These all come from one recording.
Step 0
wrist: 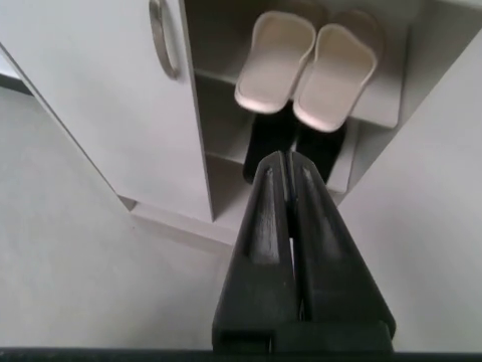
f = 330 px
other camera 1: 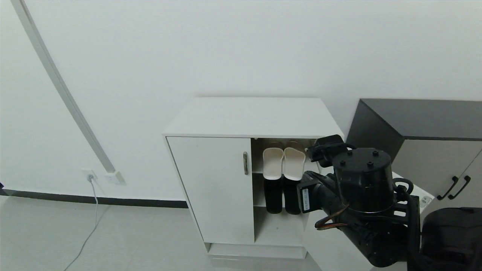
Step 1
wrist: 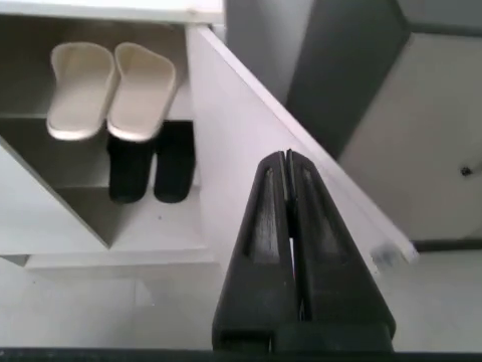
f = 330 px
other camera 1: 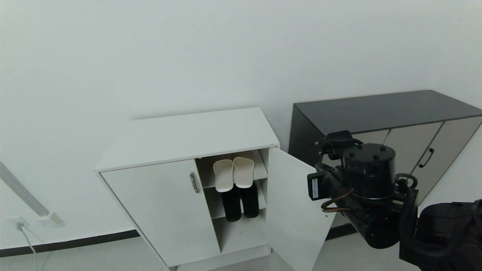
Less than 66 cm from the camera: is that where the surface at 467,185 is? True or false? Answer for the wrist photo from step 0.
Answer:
True
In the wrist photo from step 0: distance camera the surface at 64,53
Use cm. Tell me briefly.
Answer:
The camera is separated from the surface at 64,53 by 47.5 cm.
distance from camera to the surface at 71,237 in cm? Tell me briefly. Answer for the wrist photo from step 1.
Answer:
The surface at 71,237 appears at a camera distance of 86.1 cm.
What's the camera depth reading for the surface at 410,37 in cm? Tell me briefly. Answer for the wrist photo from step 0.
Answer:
In camera coordinates, the surface at 410,37 has a depth of 46.7 cm.
